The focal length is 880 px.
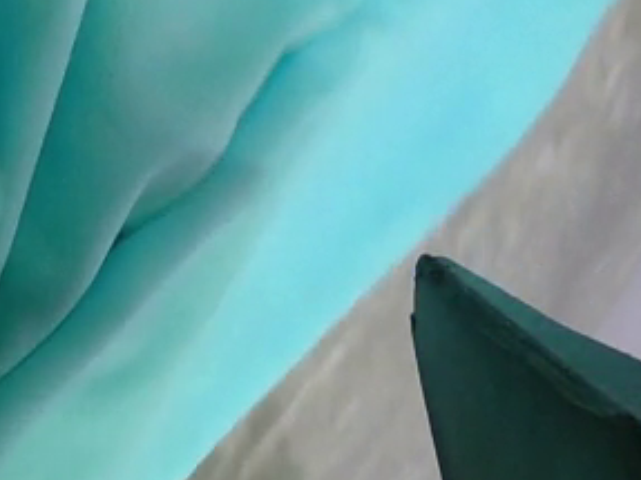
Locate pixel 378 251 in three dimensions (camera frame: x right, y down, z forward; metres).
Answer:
(0.015, 0.003, 0.241)

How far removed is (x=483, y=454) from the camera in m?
0.118

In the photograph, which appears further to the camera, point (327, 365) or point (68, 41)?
point (327, 365)

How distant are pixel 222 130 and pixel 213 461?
0.501 ft

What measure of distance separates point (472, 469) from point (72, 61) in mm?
88

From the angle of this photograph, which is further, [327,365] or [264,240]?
[327,365]

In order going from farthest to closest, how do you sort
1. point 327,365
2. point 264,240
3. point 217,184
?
1. point 327,365
2. point 264,240
3. point 217,184

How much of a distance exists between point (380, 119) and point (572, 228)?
1.048 ft

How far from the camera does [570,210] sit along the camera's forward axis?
48.0cm

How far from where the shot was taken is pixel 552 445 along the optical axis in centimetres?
9.6

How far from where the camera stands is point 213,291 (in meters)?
0.184

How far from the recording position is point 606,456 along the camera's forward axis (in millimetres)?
85

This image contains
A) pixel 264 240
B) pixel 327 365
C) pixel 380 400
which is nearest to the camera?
pixel 264 240

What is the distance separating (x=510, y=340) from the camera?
10.8 cm

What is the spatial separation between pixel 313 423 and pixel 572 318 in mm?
337

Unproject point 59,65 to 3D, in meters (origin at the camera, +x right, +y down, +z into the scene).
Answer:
(-0.041, -0.027, 0.132)

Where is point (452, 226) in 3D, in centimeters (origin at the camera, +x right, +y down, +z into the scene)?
(5.0, -0.6, 35.0)

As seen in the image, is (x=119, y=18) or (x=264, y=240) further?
(x=264, y=240)

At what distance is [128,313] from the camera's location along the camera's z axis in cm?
16.7

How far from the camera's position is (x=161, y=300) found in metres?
0.172

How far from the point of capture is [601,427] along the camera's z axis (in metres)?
0.086

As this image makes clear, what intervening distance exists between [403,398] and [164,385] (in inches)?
9.63

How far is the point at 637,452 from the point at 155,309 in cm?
11.0
